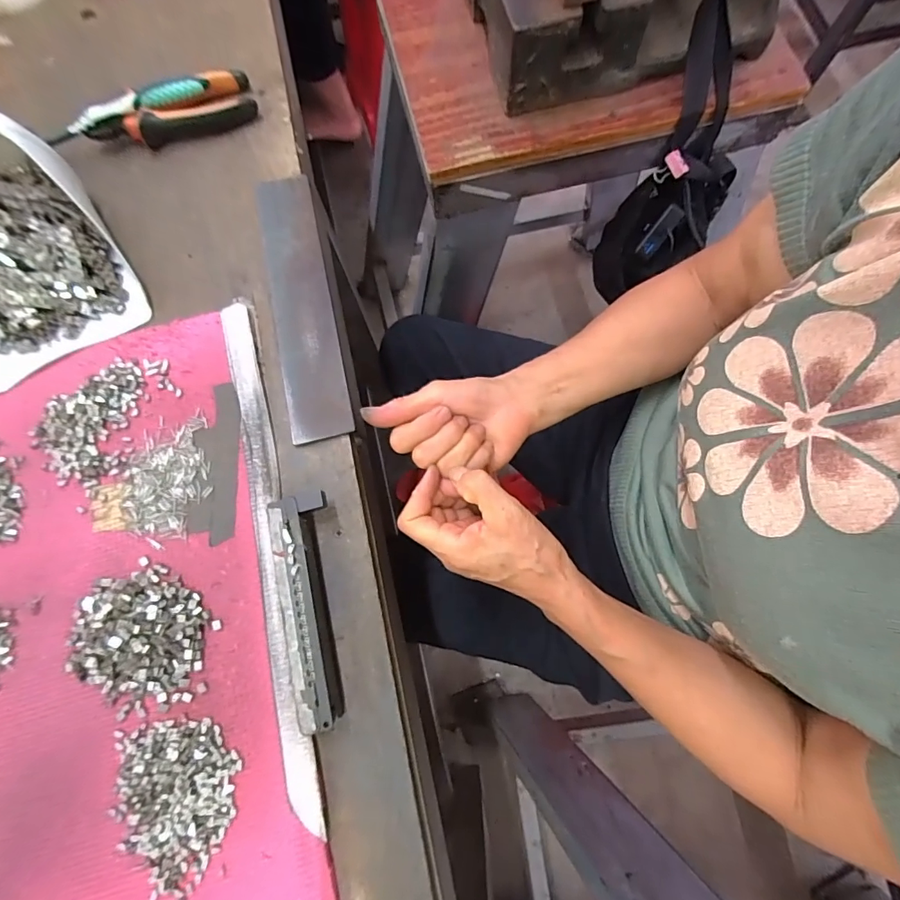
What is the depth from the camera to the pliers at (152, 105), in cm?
41.7
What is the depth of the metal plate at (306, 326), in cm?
38.2
